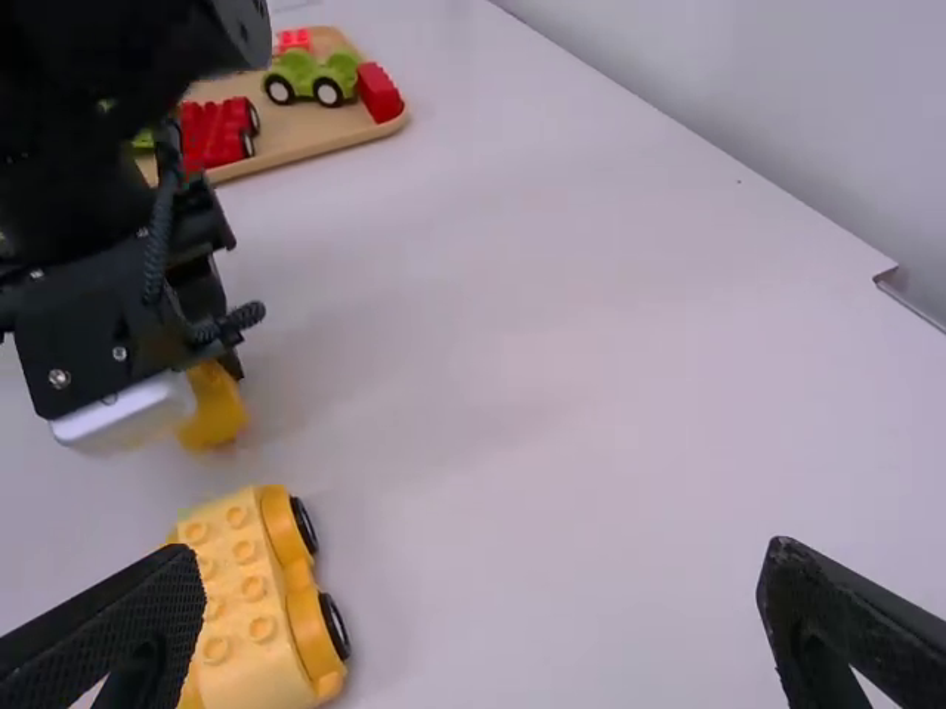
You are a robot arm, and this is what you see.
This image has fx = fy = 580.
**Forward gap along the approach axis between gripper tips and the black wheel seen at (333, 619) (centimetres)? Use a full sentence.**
The along-axis distance from the fingertips to the black wheel seen at (333, 619) works out to 8.6 centimetres.

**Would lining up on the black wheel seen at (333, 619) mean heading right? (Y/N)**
N

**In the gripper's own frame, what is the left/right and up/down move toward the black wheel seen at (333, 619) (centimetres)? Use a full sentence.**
To center the black wheel seen at (333, 619) on the tool axis, the gripper moves 5.5 centimetres to the left and 11.3 centimetres down.

